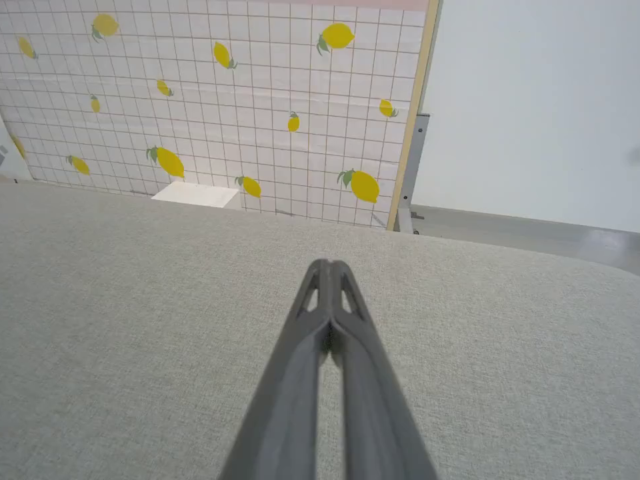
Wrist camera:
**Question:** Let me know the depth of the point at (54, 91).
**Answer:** 92 cm

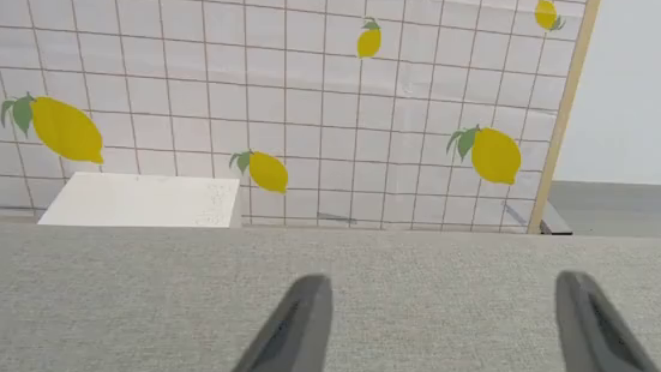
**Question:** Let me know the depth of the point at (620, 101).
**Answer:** 101 cm

